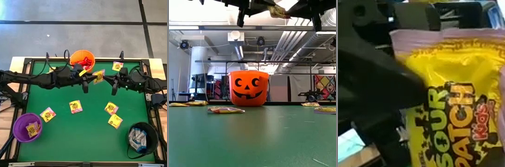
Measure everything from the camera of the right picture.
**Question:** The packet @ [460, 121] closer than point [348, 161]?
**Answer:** yes

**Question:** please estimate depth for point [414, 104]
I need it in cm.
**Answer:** Close to 13.0 centimeters.

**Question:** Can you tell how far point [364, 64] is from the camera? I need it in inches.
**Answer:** I'd estimate 5.8 inches.

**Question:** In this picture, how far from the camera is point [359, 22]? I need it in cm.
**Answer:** About 19.8 centimeters from the camera.

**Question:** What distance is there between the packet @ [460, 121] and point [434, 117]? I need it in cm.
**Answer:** Close to 1.2 centimeters.

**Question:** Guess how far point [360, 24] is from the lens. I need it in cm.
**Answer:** Point [360, 24] sits about 19.8 centimeters away.

